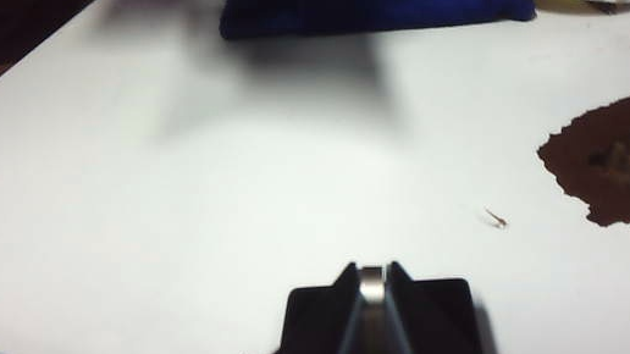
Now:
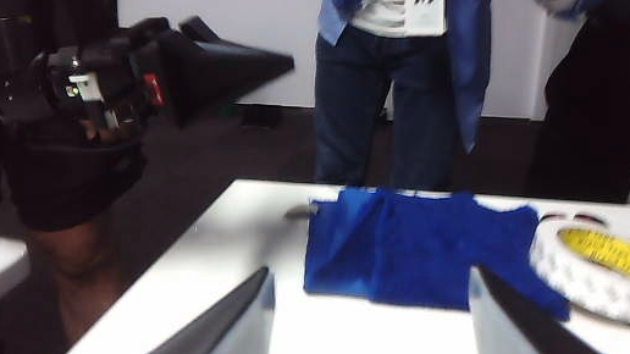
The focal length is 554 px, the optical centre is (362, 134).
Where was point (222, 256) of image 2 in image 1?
[126, 28]
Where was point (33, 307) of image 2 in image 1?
hidden
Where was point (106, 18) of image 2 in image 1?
moved
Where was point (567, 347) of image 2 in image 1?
on the gripper
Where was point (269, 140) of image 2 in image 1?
out of view
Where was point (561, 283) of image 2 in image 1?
out of view
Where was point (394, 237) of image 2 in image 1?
out of view
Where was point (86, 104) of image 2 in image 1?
out of view
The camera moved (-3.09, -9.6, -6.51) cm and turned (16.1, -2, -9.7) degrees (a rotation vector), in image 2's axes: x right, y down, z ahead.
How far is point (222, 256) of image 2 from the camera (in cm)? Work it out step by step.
Same point in image 1: (126, 28)
Lens distortion: small
Corrected for the turn = (126, 28) rotated by (-16.1, 2, 9.7) degrees = (161, 149)
Shift in y = 149 − 256 = -107 px
Pixels from centre = 149 − 134 = 15 px
Depth = (focal length × move down − pixels from centre × move ahead) / shift = (554 × (-9.6) − 15 × (-6.51)) / (-107) = (-5318.4 − (-97.65)) / (-107) = -5220.75 / (-107) = 48.8 cm
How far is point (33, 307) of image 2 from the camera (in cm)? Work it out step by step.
Same point in image 1: hidden, so can't triangulate
Depth ≈ 119.9 cm
